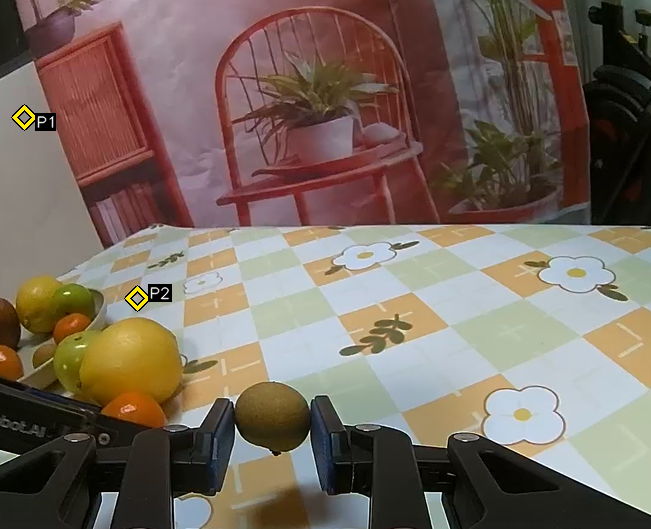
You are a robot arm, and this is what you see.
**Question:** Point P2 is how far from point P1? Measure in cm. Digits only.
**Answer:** 99.3

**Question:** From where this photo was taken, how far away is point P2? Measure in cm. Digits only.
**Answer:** 42.5

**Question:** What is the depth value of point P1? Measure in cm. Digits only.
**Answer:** 101.8

